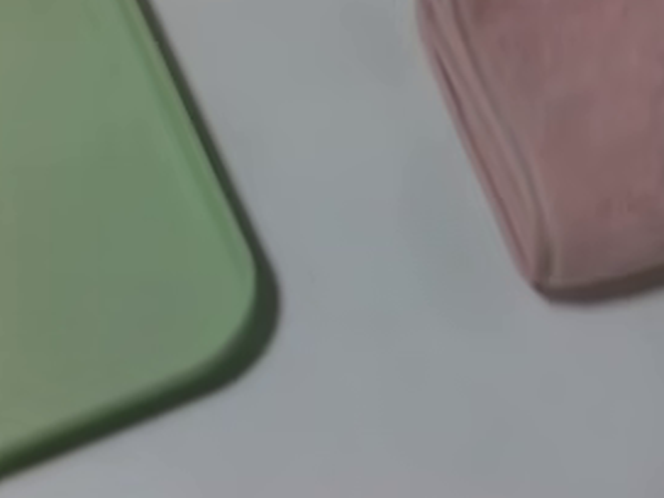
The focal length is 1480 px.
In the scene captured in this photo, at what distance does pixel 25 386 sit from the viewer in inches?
18.49

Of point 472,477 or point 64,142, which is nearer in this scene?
point 472,477

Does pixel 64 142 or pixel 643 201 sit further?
pixel 64 142

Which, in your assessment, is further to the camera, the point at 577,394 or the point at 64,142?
the point at 64,142

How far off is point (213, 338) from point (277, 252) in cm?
3.8

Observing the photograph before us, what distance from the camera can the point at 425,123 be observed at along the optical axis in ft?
1.674

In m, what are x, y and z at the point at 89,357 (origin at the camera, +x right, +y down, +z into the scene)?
(-0.074, 0.033, 0.472)

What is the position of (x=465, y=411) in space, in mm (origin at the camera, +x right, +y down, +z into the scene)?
(41, 50, 454)

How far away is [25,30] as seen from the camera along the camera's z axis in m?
0.543

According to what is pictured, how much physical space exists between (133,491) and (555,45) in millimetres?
197

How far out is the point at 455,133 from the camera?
1.664 feet

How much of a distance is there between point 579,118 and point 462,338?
0.081 m

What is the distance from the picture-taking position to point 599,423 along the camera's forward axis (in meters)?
0.448

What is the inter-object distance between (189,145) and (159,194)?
1.9 cm

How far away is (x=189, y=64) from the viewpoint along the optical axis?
1.749 feet

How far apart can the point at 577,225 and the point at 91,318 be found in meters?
0.156

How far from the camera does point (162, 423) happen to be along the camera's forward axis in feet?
1.518

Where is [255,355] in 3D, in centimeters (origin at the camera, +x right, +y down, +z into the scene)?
(-2.4, 3.3, 46.9)

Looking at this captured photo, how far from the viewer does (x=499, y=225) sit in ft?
1.588

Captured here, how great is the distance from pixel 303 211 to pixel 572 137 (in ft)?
0.307

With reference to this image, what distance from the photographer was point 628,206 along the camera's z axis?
452 millimetres
